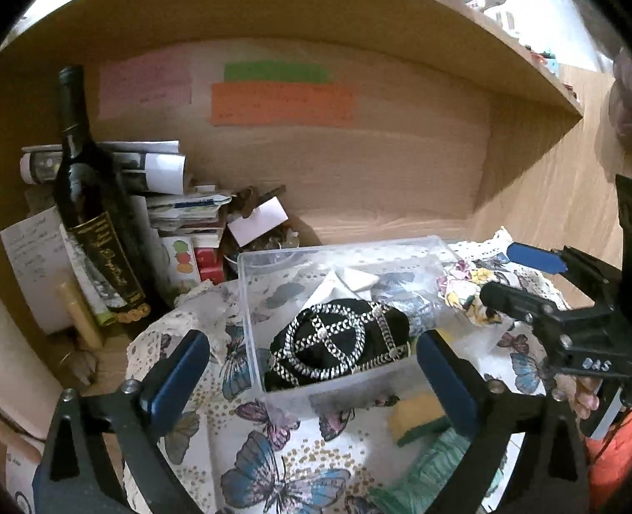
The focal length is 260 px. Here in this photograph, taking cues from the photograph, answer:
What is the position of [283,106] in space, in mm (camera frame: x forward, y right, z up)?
(312, -45, 210)

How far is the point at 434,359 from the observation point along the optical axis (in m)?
0.09

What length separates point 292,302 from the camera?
1.014 ft

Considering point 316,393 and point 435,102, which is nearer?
point 316,393

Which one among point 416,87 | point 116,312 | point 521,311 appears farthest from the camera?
point 416,87

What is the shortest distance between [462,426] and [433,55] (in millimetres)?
392

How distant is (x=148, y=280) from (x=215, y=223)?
97mm

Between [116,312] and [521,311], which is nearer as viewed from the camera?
[521,311]

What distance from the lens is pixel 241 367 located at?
22.2 cm

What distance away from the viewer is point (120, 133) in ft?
0.82

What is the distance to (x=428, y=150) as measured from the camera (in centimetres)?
40.4

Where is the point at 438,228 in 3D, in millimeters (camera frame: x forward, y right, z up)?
(506, 263, 62)

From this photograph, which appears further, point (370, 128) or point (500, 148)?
point (500, 148)

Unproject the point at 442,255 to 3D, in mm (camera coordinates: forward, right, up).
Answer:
(312, 168, 2)

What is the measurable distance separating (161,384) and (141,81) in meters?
0.37

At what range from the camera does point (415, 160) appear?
1.344ft

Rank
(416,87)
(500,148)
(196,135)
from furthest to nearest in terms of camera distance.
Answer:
(500,148) → (416,87) → (196,135)

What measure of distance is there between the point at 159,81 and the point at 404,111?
37.5 cm

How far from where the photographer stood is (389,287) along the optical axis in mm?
347

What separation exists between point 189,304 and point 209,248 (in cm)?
7.9

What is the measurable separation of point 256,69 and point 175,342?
1.151ft

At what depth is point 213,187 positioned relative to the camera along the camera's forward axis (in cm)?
30.1

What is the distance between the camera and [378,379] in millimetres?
163
